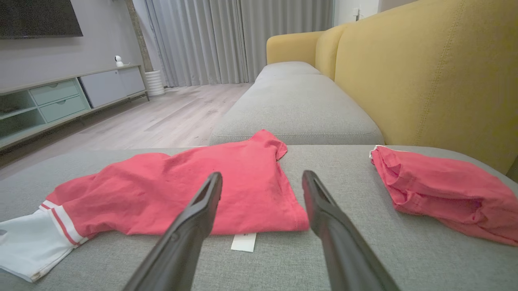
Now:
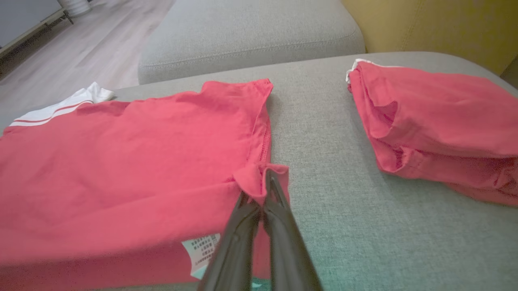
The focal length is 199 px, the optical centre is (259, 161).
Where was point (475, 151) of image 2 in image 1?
[452, 194]
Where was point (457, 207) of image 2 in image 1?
[453, 238]
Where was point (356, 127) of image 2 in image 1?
[378, 184]
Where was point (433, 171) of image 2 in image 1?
[430, 209]
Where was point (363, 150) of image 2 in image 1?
[383, 198]
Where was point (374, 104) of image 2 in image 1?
[388, 166]
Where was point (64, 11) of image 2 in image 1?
[146, 92]
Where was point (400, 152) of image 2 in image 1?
[406, 193]
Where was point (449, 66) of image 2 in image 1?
[449, 157]
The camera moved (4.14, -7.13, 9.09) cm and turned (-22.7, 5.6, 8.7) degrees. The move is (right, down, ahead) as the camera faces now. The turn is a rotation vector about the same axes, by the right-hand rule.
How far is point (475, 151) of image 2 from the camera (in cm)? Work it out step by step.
In image 1: (452, 194)
Lens distortion: too large to triangulate
Estimated depth ≈ 12.0 cm
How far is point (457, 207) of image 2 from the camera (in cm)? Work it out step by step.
In image 1: (453, 238)
Lens distortion: too large to triangulate
Estimated depth ≈ 14.5 cm
